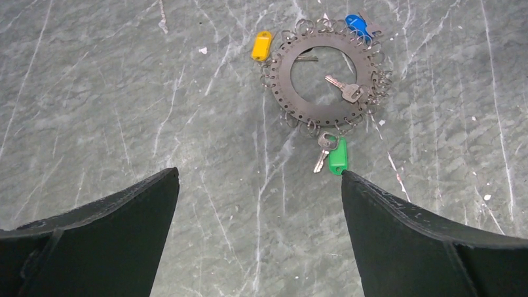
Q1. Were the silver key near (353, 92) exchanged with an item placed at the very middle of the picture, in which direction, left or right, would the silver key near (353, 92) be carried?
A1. Left

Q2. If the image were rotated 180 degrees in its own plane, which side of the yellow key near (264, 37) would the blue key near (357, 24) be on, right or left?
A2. Left

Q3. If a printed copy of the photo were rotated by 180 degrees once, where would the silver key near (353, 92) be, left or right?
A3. Left

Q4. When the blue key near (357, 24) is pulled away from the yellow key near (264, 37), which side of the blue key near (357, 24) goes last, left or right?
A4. Left

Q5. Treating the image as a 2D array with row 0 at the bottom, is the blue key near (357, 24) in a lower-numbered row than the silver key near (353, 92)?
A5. No

